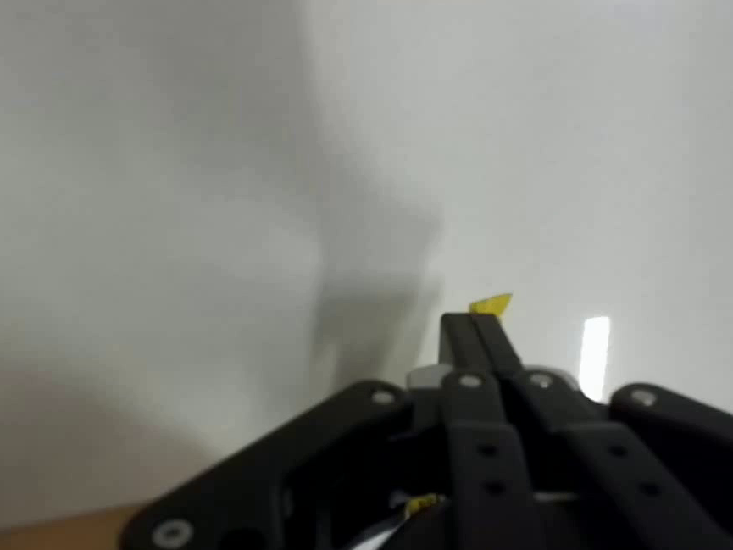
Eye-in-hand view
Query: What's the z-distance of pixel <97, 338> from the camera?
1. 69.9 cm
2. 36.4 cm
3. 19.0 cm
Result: 3. 19.0 cm
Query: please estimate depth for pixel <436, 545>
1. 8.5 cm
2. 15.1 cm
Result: 1. 8.5 cm
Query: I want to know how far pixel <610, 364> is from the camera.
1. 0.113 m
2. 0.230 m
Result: 2. 0.230 m
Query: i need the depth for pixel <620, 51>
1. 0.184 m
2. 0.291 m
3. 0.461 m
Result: 1. 0.184 m
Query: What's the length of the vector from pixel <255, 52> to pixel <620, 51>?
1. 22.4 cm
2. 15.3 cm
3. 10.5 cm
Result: 3. 10.5 cm
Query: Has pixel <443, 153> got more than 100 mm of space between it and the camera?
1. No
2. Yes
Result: 2. Yes
